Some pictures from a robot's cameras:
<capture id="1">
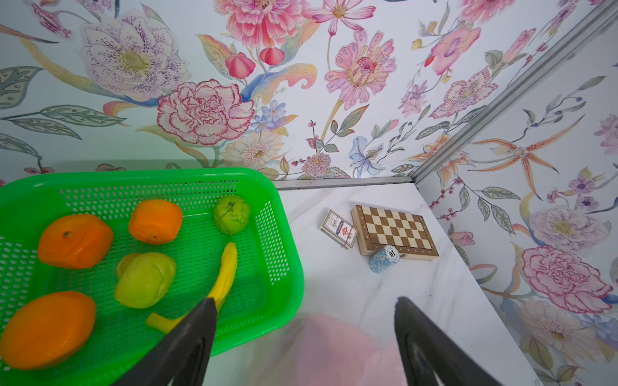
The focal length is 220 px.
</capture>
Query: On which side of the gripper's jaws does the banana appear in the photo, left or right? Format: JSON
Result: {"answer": "left"}
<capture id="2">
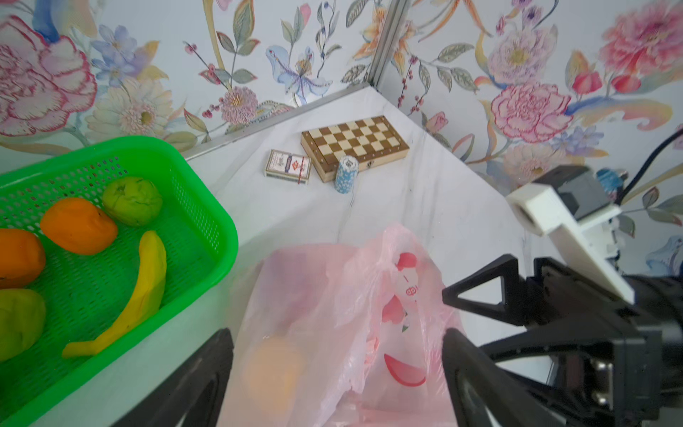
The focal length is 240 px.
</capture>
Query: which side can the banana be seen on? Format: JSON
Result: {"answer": "left"}
